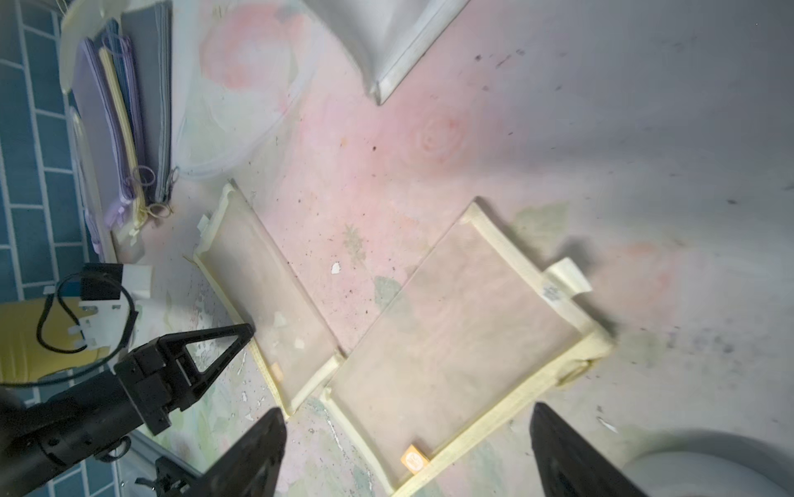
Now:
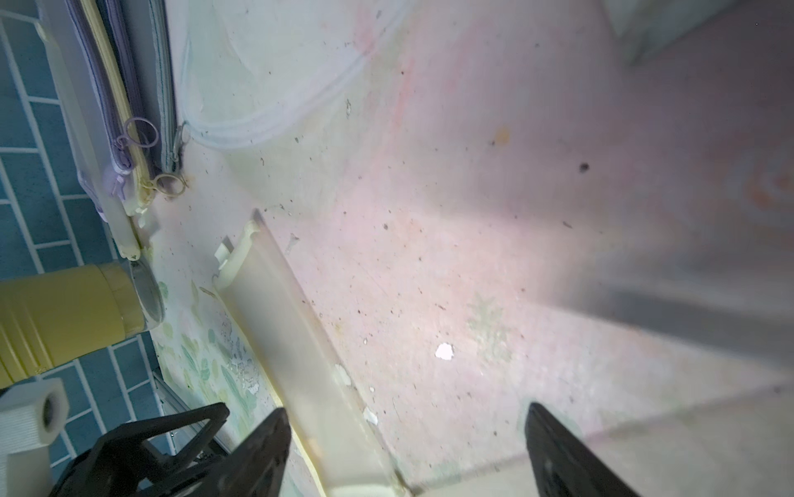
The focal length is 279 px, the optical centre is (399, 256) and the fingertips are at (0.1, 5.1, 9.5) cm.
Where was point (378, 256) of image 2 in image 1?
[297, 220]
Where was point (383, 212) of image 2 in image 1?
[297, 192]
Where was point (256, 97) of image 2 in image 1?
[226, 144]
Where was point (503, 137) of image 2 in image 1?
[344, 141]
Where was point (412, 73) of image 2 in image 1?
[305, 119]
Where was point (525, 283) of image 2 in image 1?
[364, 210]
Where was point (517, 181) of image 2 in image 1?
[352, 160]
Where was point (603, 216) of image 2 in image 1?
[384, 167]
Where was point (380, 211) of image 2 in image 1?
[296, 192]
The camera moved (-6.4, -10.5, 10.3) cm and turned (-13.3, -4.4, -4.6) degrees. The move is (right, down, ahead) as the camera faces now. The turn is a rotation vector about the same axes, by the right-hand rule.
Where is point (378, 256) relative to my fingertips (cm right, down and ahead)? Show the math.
Same point in image 1: (297, 220)
Lens distortion: small
Corrected for the turn = (297, 220) rotated by (13.3, 4.4, 4.6) degrees = (321, 145)
Parallax in y = 145 - 256 = -111 px
Pixels from centre = 145 - 256 = -111 px
Depth = (focal length * move down - pixels from centre * move ahead) / parallax = (279 * (-10.5) - (-111) * 10.3) / (-111) = (-2929.5 - (-1143.3)) / (-111) = -1786.2 / (-111) = 16.1 cm
Right of the camera = (x - centre x) * depth / focal length = (378 - 399) * 16.1 / 279 = -1.2 cm
Down from the camera = (y - centre y) * depth / focal length = (256 - 256) * 16.1 / 279 = 0.0 cm
From the fingertips = (right, down, depth) - fingertips = (-1.2, 0.0, 16.1) - (0.1, 5.1, 9.5) = (-1.3, -5.1, 6.6) cm
If I closed now, would that point be between the fingertips? no
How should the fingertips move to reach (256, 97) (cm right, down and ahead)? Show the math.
Same point in image 1: (226, 144)
Lens distortion: small
Corrected for the turn = (226, 144) rotated by (13.3, 4.4, 4.6) degrees = (246, 52)
Parallax in y = 52 - 97 = -45 px
Pixels from centre = 52 - 256 = -204 px
Depth = (focal length * move down - pixels from centre * move ahead) / parallax = (279 * (-10.5) - (-204) * 10.3) / (-45) = (-2929.5 - (-2101.2)) / (-45) = -828.3 / (-45) = 18.4 cm
Right of the camera: about -9.5 cm
Down from the camera: about -9.8 cm
From the fingertips = (right, down, depth) - fingertips = (-9.5, -9.8, 18.4) - (0.1, 5.1, 9.5) = (-9.6, -14.9, 8.9) cm
If I closed now, would that point be between the fingertips? no
